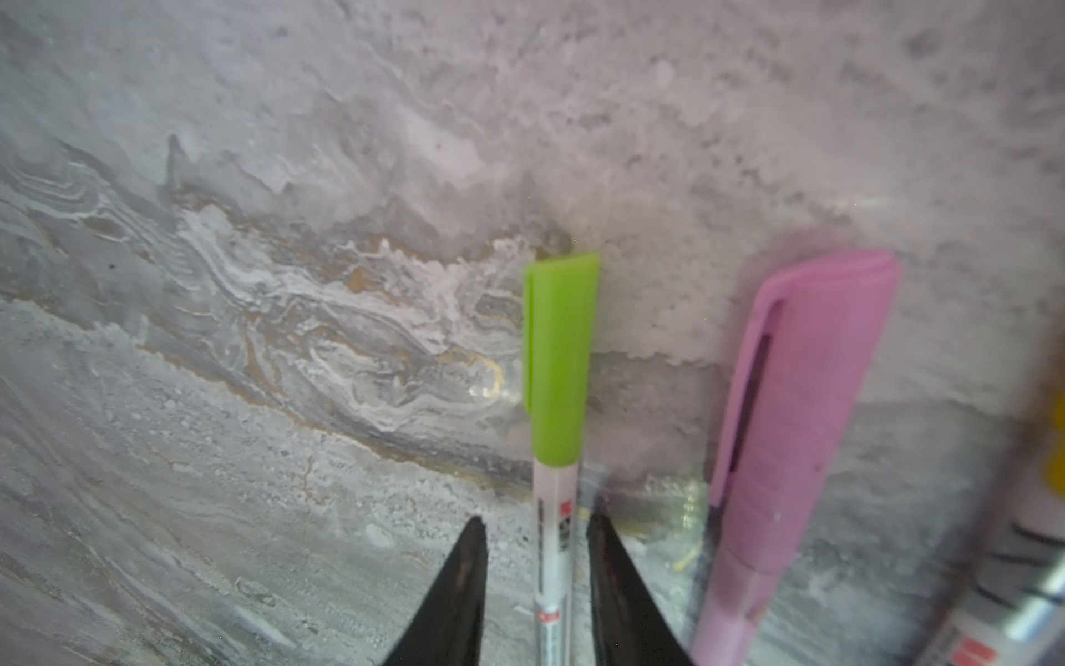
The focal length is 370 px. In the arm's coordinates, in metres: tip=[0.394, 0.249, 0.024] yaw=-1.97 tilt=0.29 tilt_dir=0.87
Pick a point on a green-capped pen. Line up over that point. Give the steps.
Green-capped pen: pixel (559, 338)
Going straight down, the gripper lands at: (531, 538)
Error right in the image ≈ 0.007 m
Error up in the image ≈ 0.055 m
Image right, in the arm's axes = (cos(yaw), sin(yaw)) = (cos(-1.97), sin(-1.97)) = (-0.389, -0.921)
Image up, in the arm's axes = (-sin(yaw), cos(yaw)) = (0.921, -0.389)
Move = error right · image right + error up · image up = 0.007 · (-0.389, -0.921) + 0.055 · (0.921, -0.389) = (0.048, -0.028) m
New position = tip + move = (0.394, 0.249) + (0.048, -0.028) = (0.442, 0.221) m
Length of the move = √(0.048² + (-0.028)²) = 0.056 m
Already lined up (within 0.02 m)? 0.056 ≥ 0.02, so no
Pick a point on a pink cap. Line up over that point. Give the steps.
Pink cap: pixel (822, 306)
Going straight down, the gripper lands at: (531, 538)
Error right in the image ≈ 0.046 m
Error up in the image ≈ 0.064 m
Image right, in the arm's axes = (cos(yaw), sin(yaw)) = (cos(-1.97), sin(-1.97)) = (-0.389, -0.921)
Image up, in the arm's axes = (-sin(yaw), cos(yaw)) = (0.921, -0.389)
Move = error right · image right + error up · image up = 0.046 · (-0.389, -0.921) + 0.064 · (0.921, -0.389) = (0.041, -0.067) m
New position = tip + move = (0.394, 0.249) + (0.041, -0.067) = (0.435, 0.182) m
Length of the move = √(0.041² + (-0.067)²) = 0.079 m
Already lined up (within 0.02 m)? 0.079 ≥ 0.02, so no
